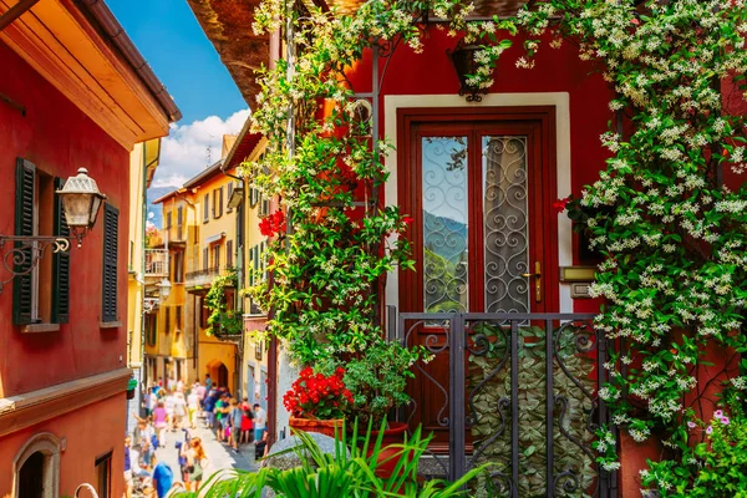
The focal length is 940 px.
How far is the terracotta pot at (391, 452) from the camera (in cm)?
577.7
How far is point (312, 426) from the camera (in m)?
5.883
